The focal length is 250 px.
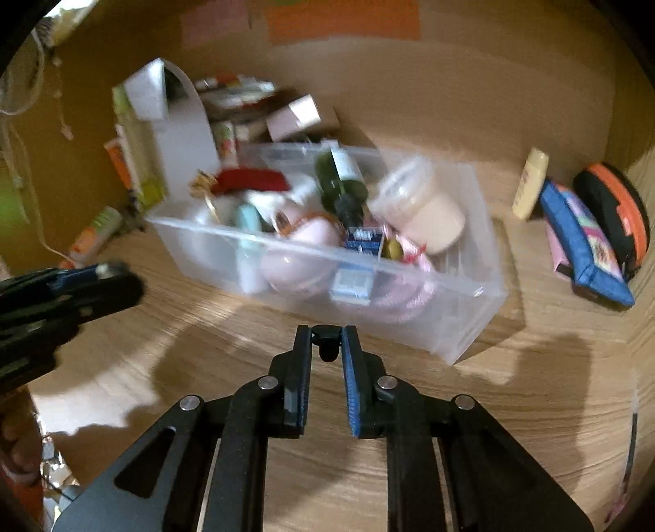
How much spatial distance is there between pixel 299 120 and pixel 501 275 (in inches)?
10.60

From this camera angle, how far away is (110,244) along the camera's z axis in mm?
282

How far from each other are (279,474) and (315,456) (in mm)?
24

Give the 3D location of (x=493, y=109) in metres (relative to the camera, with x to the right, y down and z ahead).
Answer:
(0.221, -0.212, 0.221)

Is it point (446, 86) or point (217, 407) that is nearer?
point (217, 407)

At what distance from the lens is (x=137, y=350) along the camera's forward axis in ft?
0.543

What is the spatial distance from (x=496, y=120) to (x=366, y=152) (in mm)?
204

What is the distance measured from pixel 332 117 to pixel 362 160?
0.375 feet

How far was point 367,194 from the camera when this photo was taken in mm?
205

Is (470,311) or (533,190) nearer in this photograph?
(470,311)

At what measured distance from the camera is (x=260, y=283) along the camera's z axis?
0.177 metres

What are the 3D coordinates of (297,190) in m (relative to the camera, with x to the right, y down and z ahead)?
(-0.022, -0.069, 0.206)

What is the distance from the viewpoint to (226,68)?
28.4 centimetres

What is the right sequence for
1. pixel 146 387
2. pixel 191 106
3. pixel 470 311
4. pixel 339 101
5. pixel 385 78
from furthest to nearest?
pixel 339 101
pixel 385 78
pixel 191 106
pixel 146 387
pixel 470 311

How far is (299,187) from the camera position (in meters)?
0.215

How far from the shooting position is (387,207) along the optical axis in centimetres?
17.9

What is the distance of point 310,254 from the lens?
0.126m
